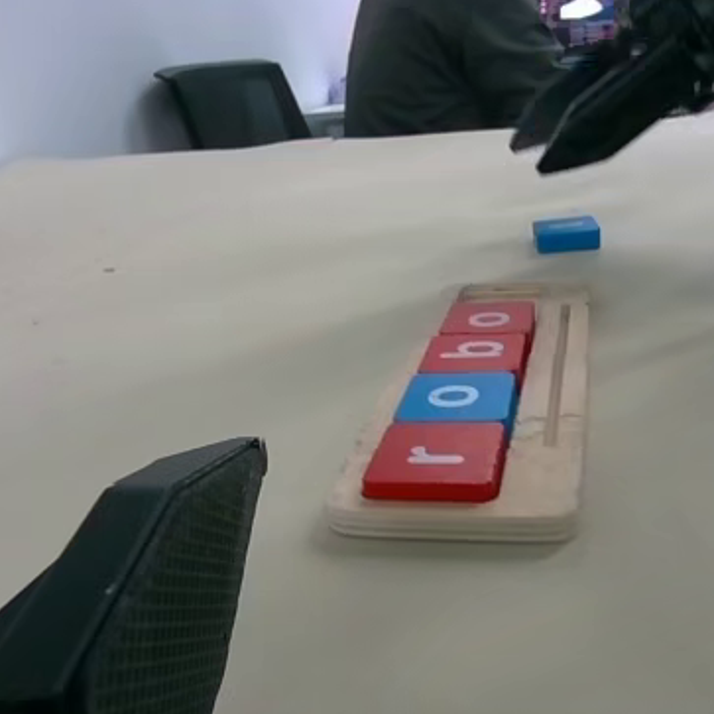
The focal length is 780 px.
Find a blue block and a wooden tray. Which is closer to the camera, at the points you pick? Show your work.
Blue block: at (565, 235), depth ~ 35.6 cm
Wooden tray: at (535, 506), depth ~ 17.1 cm
Compare the depths: 17.1 < 35.6
Answer: wooden tray
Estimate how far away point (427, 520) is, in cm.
17.1
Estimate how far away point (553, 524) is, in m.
0.168
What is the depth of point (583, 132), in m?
0.312
